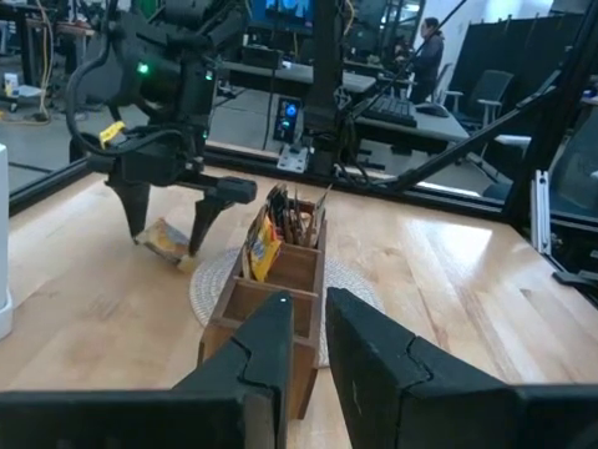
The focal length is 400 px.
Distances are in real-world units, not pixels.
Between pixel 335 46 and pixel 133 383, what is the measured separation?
542mm

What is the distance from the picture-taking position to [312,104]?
0.69 m

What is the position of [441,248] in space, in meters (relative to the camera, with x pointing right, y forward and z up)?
(0.201, 0.588, -0.035)

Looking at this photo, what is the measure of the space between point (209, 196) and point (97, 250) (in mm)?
138

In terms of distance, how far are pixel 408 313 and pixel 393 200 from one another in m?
0.34

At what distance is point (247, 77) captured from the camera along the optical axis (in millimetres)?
1128

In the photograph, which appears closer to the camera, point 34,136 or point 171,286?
point 171,286

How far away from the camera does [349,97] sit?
70.6cm

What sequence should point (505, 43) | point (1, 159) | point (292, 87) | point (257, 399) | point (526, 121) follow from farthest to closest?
point (505, 43)
point (292, 87)
point (526, 121)
point (1, 159)
point (257, 399)

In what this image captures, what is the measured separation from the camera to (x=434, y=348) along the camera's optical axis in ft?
0.24

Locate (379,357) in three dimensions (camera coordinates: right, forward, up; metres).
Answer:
(0.013, 0.069, -0.022)

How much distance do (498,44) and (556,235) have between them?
10.178 feet

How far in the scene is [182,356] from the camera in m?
0.31

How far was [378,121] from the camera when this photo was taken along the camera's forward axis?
968mm

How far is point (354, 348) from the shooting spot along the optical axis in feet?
0.27

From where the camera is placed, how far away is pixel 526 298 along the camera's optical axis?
20.03 inches

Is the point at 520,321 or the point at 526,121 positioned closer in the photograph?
the point at 520,321

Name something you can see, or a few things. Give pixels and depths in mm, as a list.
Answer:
- sachet (163,237): 430 mm
